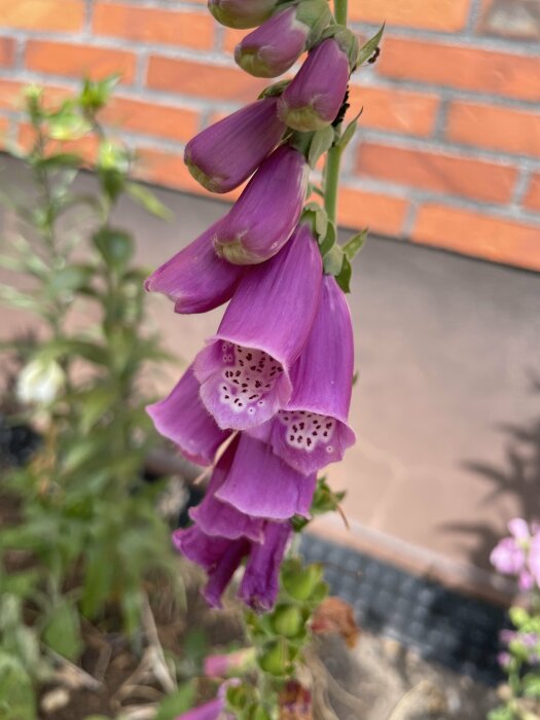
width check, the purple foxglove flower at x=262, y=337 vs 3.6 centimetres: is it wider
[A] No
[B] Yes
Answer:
[A]
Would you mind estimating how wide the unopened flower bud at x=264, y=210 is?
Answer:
1.5 centimetres.
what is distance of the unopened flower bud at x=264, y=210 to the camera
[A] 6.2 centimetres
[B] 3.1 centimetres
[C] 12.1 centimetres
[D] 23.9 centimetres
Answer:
[D]
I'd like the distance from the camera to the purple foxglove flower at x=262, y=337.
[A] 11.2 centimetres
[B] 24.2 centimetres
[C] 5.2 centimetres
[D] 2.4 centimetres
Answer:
[B]
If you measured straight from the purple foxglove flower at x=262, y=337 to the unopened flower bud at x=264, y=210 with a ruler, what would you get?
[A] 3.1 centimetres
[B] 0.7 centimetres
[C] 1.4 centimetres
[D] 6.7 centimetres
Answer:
[A]
